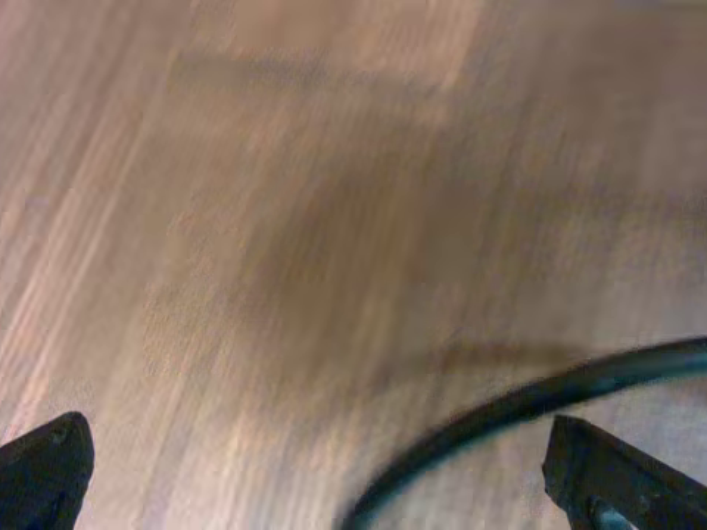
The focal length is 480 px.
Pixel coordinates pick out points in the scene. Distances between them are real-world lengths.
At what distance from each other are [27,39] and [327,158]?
0.15m

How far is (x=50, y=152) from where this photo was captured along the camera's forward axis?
0.572ft

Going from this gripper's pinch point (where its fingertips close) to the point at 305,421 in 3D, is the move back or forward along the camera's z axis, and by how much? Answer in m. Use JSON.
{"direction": "forward", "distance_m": 0.036}

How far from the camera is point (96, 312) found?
0.15m

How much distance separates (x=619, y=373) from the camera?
0.385 feet

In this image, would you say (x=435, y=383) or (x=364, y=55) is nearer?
(x=435, y=383)

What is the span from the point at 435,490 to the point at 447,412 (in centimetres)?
1.9

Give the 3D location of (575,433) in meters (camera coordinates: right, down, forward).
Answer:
(0.041, 0.031, 0.091)

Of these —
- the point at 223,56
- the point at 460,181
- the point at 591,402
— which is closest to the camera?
the point at 591,402

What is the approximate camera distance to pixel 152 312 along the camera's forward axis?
148 mm

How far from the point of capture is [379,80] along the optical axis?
152 mm

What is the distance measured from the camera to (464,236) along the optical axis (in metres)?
0.13

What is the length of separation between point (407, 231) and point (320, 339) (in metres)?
0.04

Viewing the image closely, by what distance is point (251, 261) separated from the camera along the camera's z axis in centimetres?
14.6

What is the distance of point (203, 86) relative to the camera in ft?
0.55

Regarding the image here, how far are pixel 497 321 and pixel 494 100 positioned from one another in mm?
65

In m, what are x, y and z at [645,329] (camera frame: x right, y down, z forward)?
(0.071, 0.016, 0.119)

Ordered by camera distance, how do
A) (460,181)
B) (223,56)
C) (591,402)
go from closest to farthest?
(591,402), (460,181), (223,56)

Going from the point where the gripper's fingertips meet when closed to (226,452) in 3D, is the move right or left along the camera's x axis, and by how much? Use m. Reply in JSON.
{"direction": "left", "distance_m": 0.030}

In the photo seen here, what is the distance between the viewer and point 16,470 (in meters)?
0.07

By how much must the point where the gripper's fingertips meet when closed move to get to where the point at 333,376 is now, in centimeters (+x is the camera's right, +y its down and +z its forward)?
(0.0, -0.4, 3.7)

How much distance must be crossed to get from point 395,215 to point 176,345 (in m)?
0.08

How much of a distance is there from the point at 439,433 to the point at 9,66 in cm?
22.0

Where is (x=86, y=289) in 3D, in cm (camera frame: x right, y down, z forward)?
(-9.1, 0.8, 15.6)

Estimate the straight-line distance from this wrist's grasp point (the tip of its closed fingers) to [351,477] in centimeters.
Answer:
3.7

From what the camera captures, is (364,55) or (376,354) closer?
(376,354)

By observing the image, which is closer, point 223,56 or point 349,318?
point 349,318
